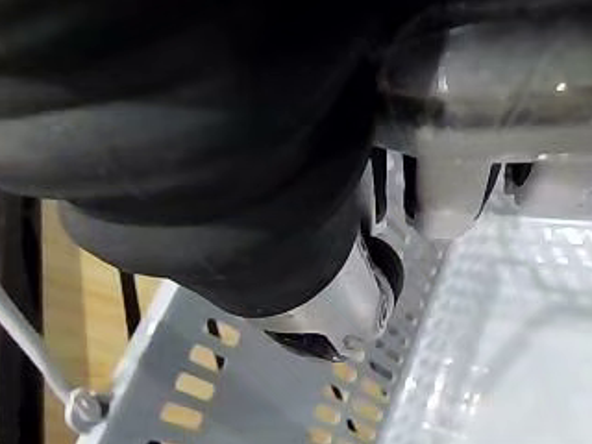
Between point (154, 232) and point (417, 219), which is at greater depth? Answer: Point (417, 219)
From where this photo was taken, how far away is point (589, 156)? Answer: Approx. 6.3 cm
What's the depth to point (567, 65)? Answer: Approx. 5.8 cm
What's the range from the camera to point (422, 115)? Answer: Approx. 6.7 cm
